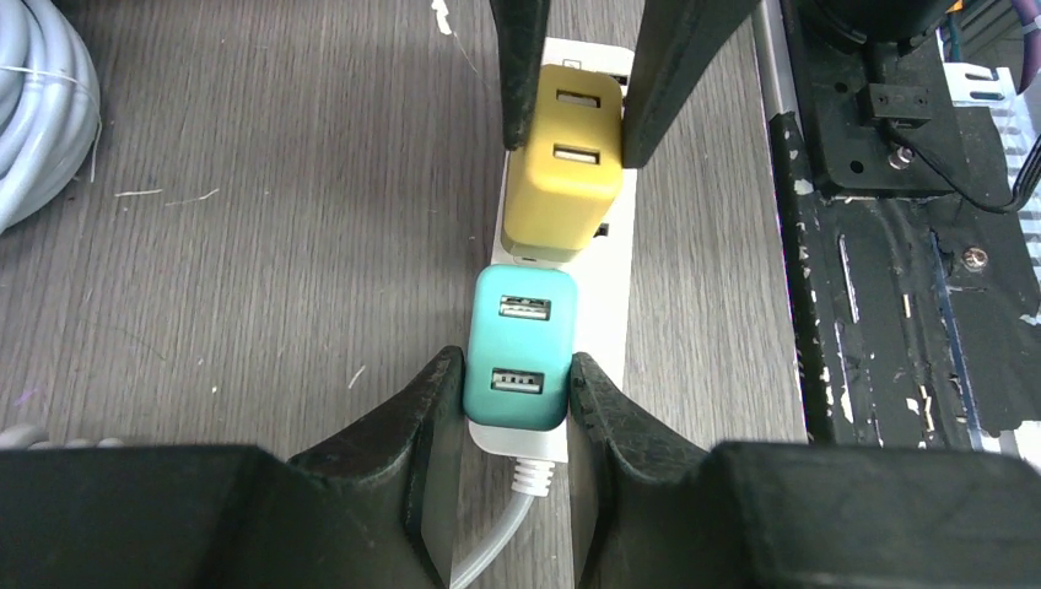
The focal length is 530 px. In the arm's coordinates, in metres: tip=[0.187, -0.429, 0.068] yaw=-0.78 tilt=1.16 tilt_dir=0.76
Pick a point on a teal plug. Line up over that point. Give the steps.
Teal plug: pixel (521, 345)
Where the gripper would land: (511, 361)
Error right in the image ≈ 0.001 m
Error up in the image ≈ 0.000 m
Image right, in the arm's axes = (cos(yaw), sin(yaw)) = (cos(-0.78), sin(-0.78)) = (0.711, -0.703)
Image up, in the arm's axes = (-sin(yaw), cos(yaw)) = (0.703, 0.711)
Move = error right × image right + error up × image up = 0.001 × (0.711, -0.703) + 0.000 × (0.703, 0.711) = (0.001, -0.001) m
Target = tip + move = (0.187, -0.429) + (0.001, -0.001) = (0.188, -0.430) m
Distance to move = √(0.001² + (-0.001)²) = 0.001 m
Lined up before the move (within 0.02 m)? 0.001 < 0.02, so yes
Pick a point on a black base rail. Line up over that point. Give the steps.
Black base rail: pixel (883, 246)
Where the gripper would land: (511, 361)
Error right in the image ≈ 0.168 m
Error up in the image ≈ 0.062 m
Image right, in the arm's axes = (cos(yaw), sin(yaw)) = (cos(-0.78), sin(-0.78)) = (0.711, -0.703)
Image up, in the arm's axes = (-sin(yaw), cos(yaw)) = (0.703, 0.711)
Move = error right × image right + error up × image up = 0.168 × (0.711, -0.703) + 0.062 × (0.703, 0.711) = (0.163, -0.074) m
Target = tip + move = (0.187, -0.429) + (0.163, -0.074) = (0.350, -0.503) m
Distance to move = √(0.163² + (-0.074)²) = 0.179 m
Lined up before the move (within 0.02 m)? 0.179 ≥ 0.02, so no
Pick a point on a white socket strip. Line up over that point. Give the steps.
White socket strip: pixel (604, 307)
Where the gripper would land: (511, 361)
Error right in the image ≈ 0.033 m
Error up in the image ≈ 0.023 m
Image right, in the arm's axes = (cos(yaw), sin(yaw)) = (cos(-0.78), sin(-0.78)) = (0.711, -0.703)
Image up, in the arm's axes = (-sin(yaw), cos(yaw)) = (0.703, 0.711)
Move = error right × image right + error up × image up = 0.033 × (0.711, -0.703) + 0.023 × (0.703, 0.711) = (0.040, -0.007) m
Target = tip + move = (0.187, -0.429) + (0.040, -0.007) = (0.227, -0.436) m
Distance to move = √(0.040² + (-0.007)²) = 0.041 m
Lined up before the move (within 0.02 m)? 0.041 ≥ 0.02, so no
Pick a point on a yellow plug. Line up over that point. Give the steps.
Yellow plug: pixel (562, 172)
Where the gripper would land: (511, 361)
Error right in the image ≈ 0.011 m
Error up in the image ≈ 0.042 m
Image right, in the arm's axes = (cos(yaw), sin(yaw)) = (cos(-0.78), sin(-0.78)) = (0.711, -0.703)
Image up, in the arm's axes = (-sin(yaw), cos(yaw)) = (0.703, 0.711)
Move = error right × image right + error up × image up = 0.011 × (0.711, -0.703) + 0.042 × (0.703, 0.711) = (0.037, 0.022) m
Target = tip + move = (0.187, -0.429) + (0.037, 0.022) = (0.224, -0.407) m
Distance to move = √(0.037² + 0.022²) = 0.043 m
Lined up before the move (within 0.02 m)? 0.043 ≥ 0.02, so no
